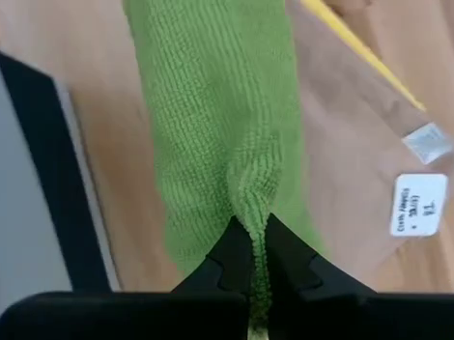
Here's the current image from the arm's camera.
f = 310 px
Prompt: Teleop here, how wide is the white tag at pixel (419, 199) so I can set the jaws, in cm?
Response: 3.9 cm.

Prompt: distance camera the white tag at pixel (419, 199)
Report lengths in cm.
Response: 25.3 cm.

